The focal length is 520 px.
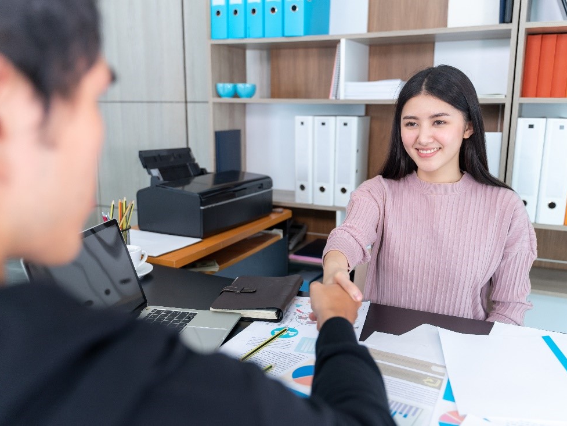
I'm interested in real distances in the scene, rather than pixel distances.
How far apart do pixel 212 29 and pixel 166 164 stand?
2.73 feet

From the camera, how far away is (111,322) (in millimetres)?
398

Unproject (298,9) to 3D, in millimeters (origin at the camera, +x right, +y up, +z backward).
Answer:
(70, 982, -2507)

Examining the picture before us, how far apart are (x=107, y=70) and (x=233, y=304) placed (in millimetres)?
881

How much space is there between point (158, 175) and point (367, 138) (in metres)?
1.10

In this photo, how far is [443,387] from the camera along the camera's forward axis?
3.04ft

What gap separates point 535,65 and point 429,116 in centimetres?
86

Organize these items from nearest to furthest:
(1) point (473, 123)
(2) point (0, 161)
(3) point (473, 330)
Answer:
(2) point (0, 161), (3) point (473, 330), (1) point (473, 123)

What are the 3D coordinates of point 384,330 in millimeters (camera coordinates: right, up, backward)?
(224, -260, -1155)

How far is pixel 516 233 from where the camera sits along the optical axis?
1602 mm

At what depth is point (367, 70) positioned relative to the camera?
2.74 metres

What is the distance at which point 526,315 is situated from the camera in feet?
8.46

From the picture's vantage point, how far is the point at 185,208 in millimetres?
2198

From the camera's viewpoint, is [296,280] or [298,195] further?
[298,195]

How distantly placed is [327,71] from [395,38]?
507 mm

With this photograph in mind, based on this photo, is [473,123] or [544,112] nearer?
[473,123]

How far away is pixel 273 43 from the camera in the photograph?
266 centimetres

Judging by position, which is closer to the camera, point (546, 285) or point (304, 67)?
point (546, 285)

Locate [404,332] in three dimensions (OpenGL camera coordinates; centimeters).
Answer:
(27, -26, -115)

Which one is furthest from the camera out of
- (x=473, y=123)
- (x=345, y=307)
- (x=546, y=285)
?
(x=546, y=285)

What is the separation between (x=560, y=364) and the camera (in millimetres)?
997

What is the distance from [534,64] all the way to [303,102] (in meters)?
1.03

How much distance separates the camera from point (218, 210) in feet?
7.44
